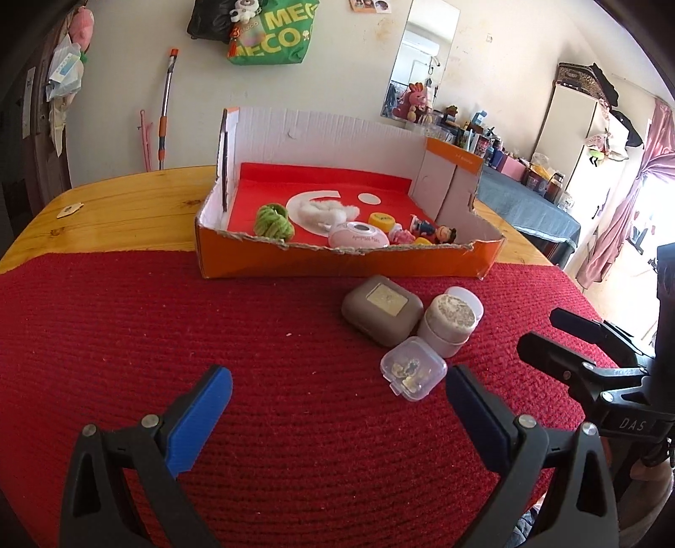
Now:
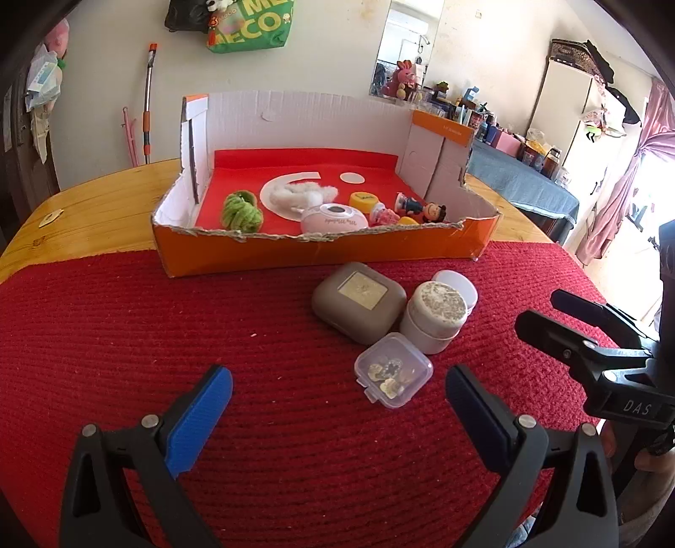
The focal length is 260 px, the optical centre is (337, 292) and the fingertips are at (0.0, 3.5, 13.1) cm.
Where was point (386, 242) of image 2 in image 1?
[407, 259]
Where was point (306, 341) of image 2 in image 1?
[337, 342]
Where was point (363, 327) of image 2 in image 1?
[388, 331]
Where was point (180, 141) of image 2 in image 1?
[218, 150]
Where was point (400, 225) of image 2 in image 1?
[420, 244]
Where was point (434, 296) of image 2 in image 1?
[448, 307]
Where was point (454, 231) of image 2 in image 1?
[465, 251]
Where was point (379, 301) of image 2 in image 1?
[401, 309]
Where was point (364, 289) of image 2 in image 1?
[388, 299]
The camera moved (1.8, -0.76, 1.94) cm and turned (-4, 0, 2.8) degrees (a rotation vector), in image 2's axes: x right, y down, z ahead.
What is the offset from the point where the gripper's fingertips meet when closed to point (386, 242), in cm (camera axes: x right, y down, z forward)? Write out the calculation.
In image 1: (407, 259)
Lens distortion: small
With the camera's turn undone = (407, 259) rotated by (4, 0, -2.8) degrees = (406, 237)
Shift in x = 406 - 386 = 20 px
Pixels from centre = 406 - 337 = 69 px
Depth = (focal length · move right - pixels from centre · move ahead) / shift = (260 · 1.8 - 69 · 1.94) / 20 = (468 - 133.86) / 20 = 334.14 / 20 = 16.7 cm
Right of the camera = (x - centre x) · depth / focal length = (386 - 337) · 16.7 / 260 = 3.1 cm
Down from the camera = (y - centre y) · depth / focal length = (242 - 292) · 16.7 / 260 = -3.2 cm
Offset = (right, down, depth) - fingertips = (3.1, -3.2, 16.7) - (0.0, 3.5, 13.1) = (3.1, -6.7, 3.6) cm
Is that point where the fingertips would close? no
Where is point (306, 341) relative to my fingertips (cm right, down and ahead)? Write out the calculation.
In image 1: (337, 342)
Lens distortion: small
With the camera's turn undone = (337, 342) rotated by (4, 0, -2.8) degrees = (339, 323)
Shift in x = 339 - 306 = 33 px
Pixels from centre = 339 - 337 = 2 px
Depth = (focal length · move right - pixels from centre · move ahead) / shift = (260 · 1.8 - 2 · 1.94) / 33 = (468 - 3.88) / 33 = 464.12 / 33 = 14.1 cm
Right of the camera = (x - centre x) · depth / focal length = (306 - 337) · 14.1 / 260 = -1.7 cm
Down from the camera = (y - centre y) · depth / focal length = (341 - 292) · 14.1 / 260 = 2.7 cm
Offset = (right, down, depth) - fingertips = (-1.7, 2.7, 14.1) - (0.0, 3.5, 13.1) = (-1.7, -0.8, 1.0) cm
Is that point where the fingertips would close? maybe
